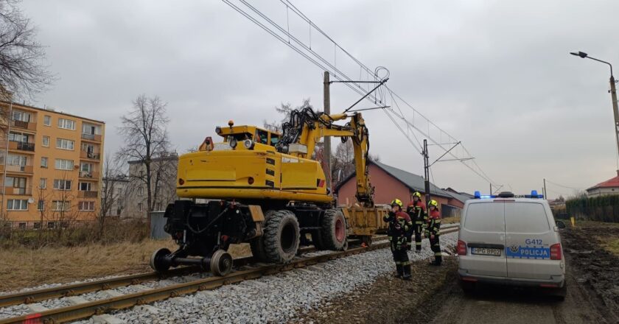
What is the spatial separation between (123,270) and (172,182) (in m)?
27.5

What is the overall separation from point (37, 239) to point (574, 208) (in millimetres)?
57326

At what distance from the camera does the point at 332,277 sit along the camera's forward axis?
26.8 ft

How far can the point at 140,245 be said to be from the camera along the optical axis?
13.0 meters

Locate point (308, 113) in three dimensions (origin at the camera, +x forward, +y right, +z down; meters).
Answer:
(11.09, -0.03, -1.38)

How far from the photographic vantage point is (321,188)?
10.3m

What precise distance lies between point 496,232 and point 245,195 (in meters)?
4.76

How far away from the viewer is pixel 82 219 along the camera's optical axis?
15164mm

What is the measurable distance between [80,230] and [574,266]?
624 inches

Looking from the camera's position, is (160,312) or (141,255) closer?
(160,312)

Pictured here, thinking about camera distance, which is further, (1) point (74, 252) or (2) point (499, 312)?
(1) point (74, 252)

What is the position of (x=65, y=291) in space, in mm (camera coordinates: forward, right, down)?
(6035, -3748, 1984)

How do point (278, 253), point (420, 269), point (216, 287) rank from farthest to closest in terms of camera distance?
point (420, 269), point (278, 253), point (216, 287)

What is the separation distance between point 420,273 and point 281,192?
12.5 feet

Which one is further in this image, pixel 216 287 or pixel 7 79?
pixel 7 79

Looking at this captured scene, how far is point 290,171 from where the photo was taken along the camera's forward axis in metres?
8.91

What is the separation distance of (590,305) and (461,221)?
240 cm

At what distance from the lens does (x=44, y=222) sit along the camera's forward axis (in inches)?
558

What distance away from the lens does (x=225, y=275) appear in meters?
7.48

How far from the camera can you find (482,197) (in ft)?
24.9

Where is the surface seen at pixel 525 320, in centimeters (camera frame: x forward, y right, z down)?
(571, 314, 231)

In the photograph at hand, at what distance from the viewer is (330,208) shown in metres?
11.5

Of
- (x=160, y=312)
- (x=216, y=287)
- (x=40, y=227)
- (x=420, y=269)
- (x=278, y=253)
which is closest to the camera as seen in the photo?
(x=160, y=312)
